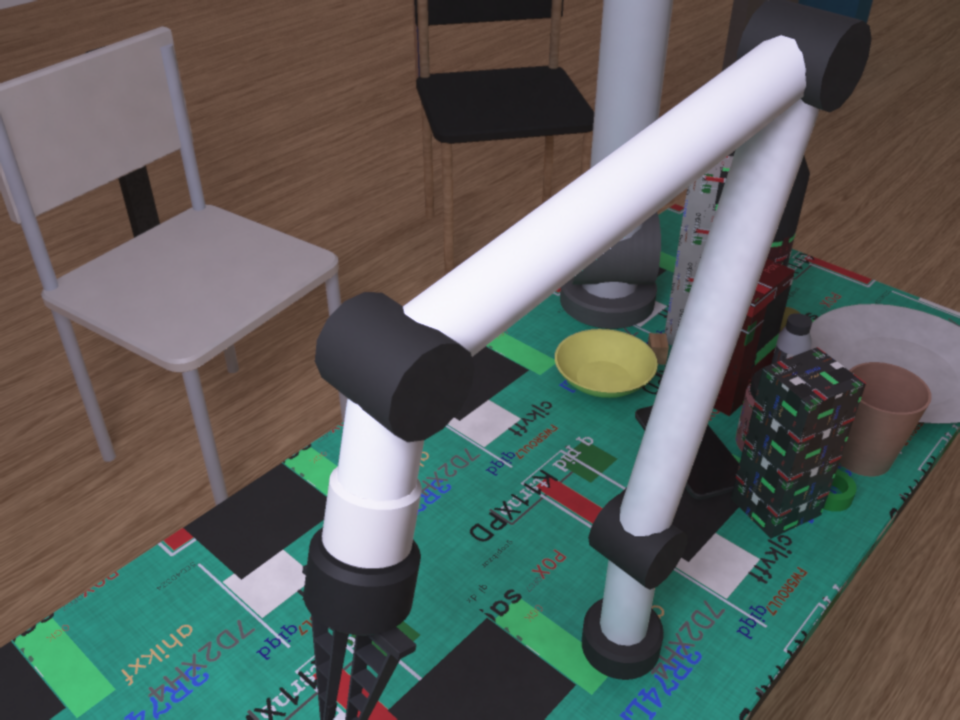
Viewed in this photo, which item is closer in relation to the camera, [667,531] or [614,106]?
[667,531]

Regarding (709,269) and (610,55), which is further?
(610,55)

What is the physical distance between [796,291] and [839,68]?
0.832 meters

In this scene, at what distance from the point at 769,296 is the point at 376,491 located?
713 mm

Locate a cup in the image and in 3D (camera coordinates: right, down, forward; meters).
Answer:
(882, 427), at (0.441, 0.074, 1.011)

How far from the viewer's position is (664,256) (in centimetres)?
144.6

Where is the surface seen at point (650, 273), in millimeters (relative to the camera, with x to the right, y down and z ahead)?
(232, -118, 1256)

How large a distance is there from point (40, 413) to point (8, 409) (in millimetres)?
83

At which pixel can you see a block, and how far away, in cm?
(659, 346), 121.7 cm

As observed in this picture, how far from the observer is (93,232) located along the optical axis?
285.3 centimetres

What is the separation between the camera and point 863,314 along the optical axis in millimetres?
1295

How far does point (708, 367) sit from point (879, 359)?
2.160ft

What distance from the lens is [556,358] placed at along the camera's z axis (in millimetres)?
1187

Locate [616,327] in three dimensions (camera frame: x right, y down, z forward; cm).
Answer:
(19.1, -4.5, 128.9)

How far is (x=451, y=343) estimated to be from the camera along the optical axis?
458 millimetres

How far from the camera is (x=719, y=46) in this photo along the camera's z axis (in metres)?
4.147

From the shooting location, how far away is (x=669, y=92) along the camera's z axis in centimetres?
373.1

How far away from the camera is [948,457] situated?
208.1cm

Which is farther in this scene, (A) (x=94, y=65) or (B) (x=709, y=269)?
(A) (x=94, y=65)
